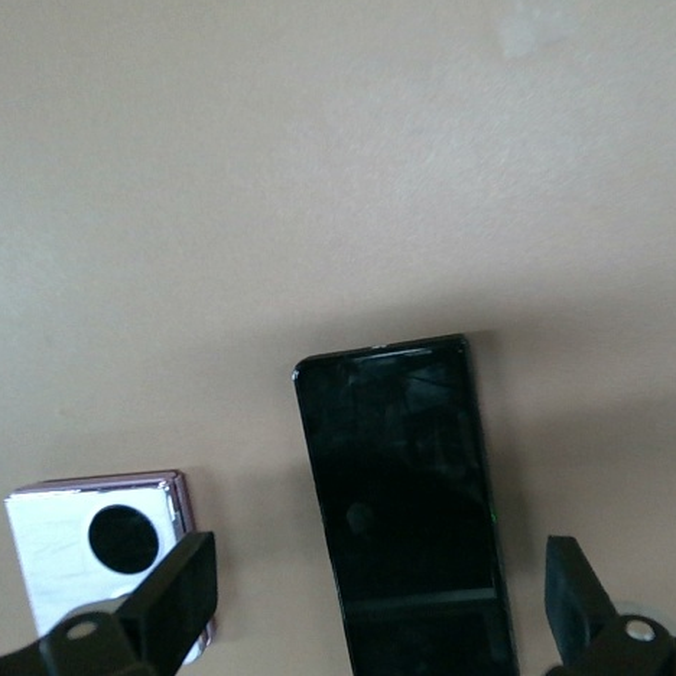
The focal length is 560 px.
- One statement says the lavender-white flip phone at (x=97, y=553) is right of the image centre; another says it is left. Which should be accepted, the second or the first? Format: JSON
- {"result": "the second"}
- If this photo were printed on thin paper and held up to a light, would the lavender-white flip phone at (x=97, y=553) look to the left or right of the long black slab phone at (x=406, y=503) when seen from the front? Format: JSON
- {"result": "left"}
